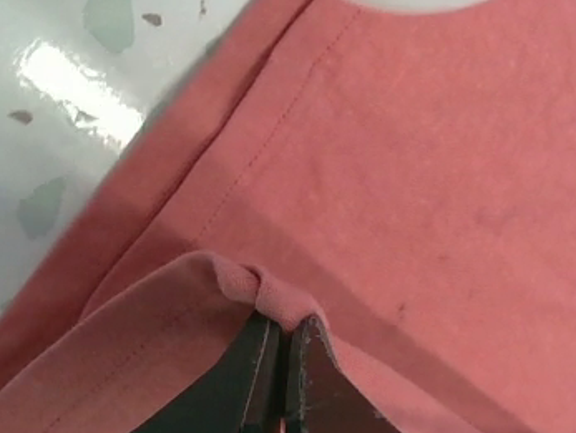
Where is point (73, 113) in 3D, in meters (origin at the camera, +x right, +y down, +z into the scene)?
(-0.055, -0.026, 0.168)

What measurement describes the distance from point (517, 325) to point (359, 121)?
0.415ft

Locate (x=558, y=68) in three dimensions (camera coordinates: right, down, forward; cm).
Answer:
(10.8, -5.9, 25.2)

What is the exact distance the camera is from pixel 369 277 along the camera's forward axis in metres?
0.23

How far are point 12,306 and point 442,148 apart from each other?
0.488 ft

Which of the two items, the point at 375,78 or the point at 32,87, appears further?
the point at 375,78

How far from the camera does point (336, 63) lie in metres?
0.20

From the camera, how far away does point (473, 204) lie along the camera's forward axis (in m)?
0.25

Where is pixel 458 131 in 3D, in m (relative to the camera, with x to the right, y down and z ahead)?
(0.063, -0.031, 0.233)

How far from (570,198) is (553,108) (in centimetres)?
4.2

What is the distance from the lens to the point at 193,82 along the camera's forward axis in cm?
18.0

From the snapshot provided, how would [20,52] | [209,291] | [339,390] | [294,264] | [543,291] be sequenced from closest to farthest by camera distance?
1. [339,390]
2. [20,52]
3. [209,291]
4. [294,264]
5. [543,291]

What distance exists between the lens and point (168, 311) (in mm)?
182

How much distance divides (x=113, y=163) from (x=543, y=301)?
198 millimetres

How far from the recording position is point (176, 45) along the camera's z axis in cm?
17.7

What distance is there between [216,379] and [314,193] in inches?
4.47

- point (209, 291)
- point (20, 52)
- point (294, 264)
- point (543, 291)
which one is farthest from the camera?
point (543, 291)

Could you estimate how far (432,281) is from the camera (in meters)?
0.24

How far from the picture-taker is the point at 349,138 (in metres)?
0.21

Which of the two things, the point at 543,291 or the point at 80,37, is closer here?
the point at 80,37

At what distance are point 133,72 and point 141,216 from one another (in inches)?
1.54

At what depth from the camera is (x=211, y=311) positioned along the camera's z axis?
18.4cm

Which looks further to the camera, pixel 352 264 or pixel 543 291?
pixel 543 291
